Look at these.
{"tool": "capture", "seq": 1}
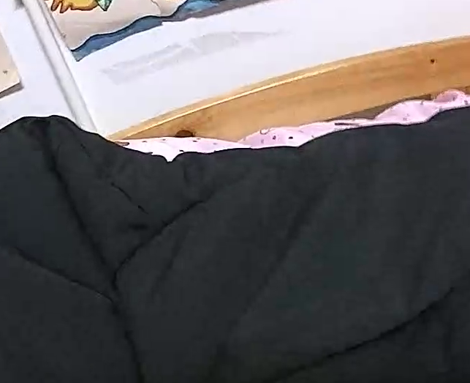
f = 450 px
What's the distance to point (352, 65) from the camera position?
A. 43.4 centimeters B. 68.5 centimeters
A. 43.4 centimeters
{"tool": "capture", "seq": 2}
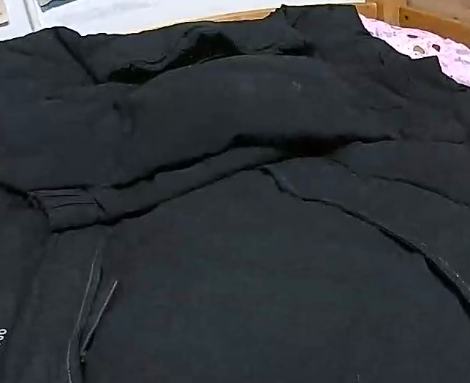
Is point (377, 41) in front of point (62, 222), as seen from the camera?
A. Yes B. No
B. No
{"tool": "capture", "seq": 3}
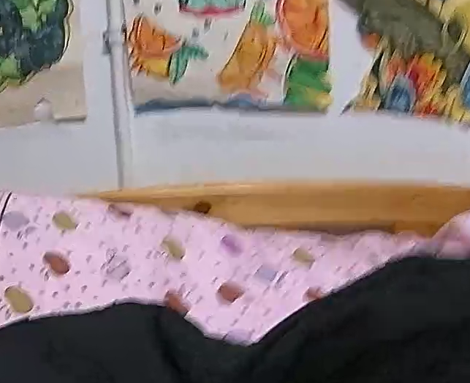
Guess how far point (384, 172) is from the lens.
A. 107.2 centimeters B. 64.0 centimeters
B. 64.0 centimeters
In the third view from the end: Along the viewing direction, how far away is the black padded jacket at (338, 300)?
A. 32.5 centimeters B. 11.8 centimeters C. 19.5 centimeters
B. 11.8 centimeters
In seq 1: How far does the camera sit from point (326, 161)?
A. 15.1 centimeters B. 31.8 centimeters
A. 15.1 centimeters
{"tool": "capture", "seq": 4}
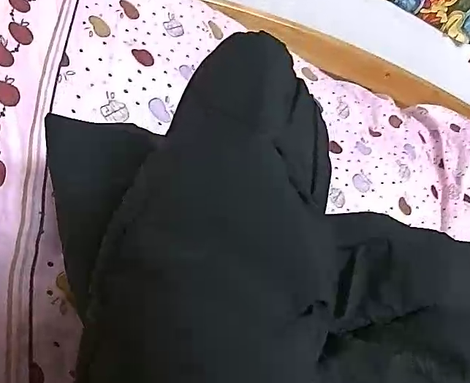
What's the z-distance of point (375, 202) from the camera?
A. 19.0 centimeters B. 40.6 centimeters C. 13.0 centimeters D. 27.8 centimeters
B. 40.6 centimeters
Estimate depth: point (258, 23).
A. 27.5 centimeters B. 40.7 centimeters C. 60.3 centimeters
C. 60.3 centimeters
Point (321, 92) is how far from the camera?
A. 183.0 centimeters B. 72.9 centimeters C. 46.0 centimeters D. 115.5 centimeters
C. 46.0 centimeters
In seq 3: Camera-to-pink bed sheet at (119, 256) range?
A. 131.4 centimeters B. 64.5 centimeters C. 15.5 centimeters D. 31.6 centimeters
D. 31.6 centimeters
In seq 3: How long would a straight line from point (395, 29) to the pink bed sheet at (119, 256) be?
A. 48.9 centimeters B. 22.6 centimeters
A. 48.9 centimeters
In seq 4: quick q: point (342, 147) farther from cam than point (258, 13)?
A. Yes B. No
B. No
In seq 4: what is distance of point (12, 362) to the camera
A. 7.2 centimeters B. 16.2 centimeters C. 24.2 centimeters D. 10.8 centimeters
B. 16.2 centimeters
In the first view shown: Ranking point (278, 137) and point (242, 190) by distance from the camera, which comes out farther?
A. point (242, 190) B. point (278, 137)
B. point (278, 137)
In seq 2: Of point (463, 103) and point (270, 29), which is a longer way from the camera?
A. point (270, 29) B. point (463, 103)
A. point (270, 29)
